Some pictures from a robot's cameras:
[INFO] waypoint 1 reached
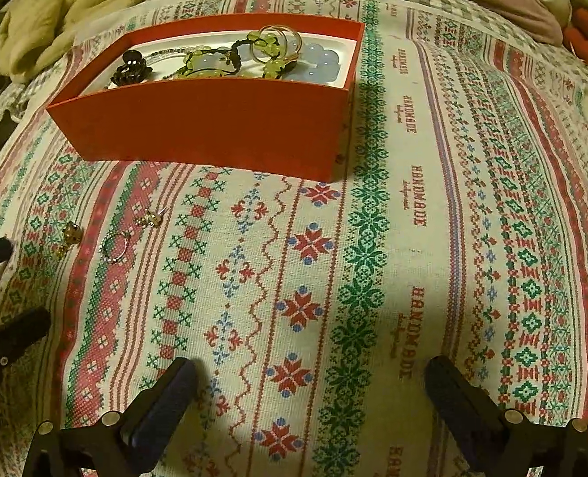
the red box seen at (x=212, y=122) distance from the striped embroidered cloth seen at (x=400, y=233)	9.9 cm
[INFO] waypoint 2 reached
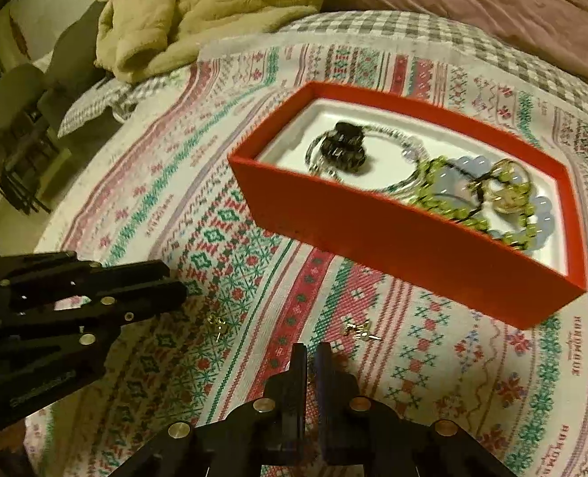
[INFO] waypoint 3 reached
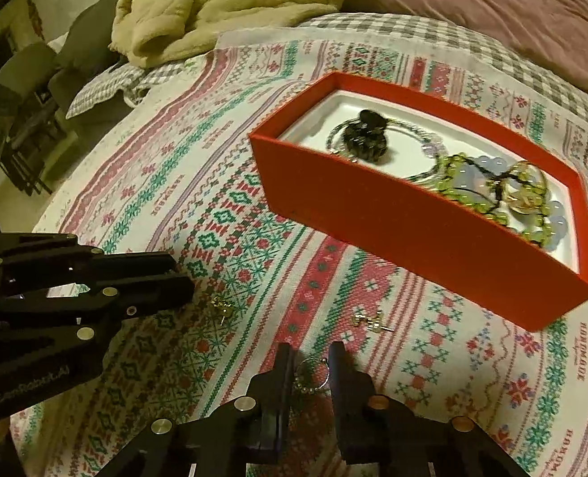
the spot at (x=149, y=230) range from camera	18.0 cm
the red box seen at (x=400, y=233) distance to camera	11.9 cm
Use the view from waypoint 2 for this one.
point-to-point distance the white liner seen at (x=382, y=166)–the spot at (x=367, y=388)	11.5 cm
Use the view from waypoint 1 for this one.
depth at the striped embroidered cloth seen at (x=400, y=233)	11.9 cm
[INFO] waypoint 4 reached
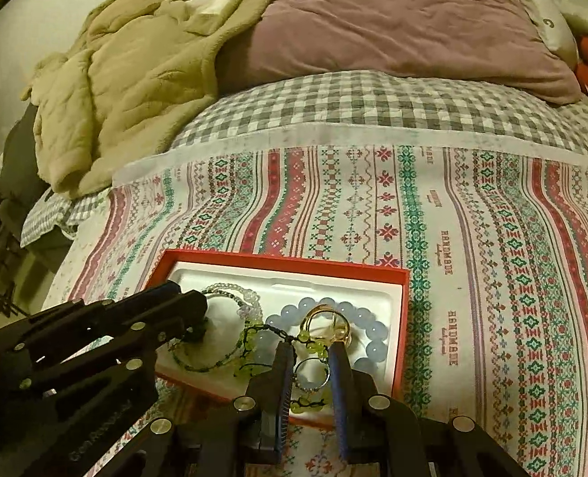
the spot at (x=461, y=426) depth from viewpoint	5.4 cm
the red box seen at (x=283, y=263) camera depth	17.2 cm
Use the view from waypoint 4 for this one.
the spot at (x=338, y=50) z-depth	43.4 cm
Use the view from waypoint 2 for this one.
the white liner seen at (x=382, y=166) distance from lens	14.1 cm
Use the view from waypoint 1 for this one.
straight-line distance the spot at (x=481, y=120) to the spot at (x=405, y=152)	8.6 cm
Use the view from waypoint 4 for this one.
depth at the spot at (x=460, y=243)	19.8 cm
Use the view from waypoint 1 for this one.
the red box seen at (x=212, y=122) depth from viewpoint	11.3 cm
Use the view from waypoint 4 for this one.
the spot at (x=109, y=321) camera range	12.2 cm
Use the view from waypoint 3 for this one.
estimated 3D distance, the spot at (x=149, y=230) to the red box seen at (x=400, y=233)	16.4 cm
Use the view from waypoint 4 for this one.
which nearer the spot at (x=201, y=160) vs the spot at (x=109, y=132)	The spot at (x=201, y=160)
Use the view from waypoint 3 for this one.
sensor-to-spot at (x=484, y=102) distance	22.5 cm
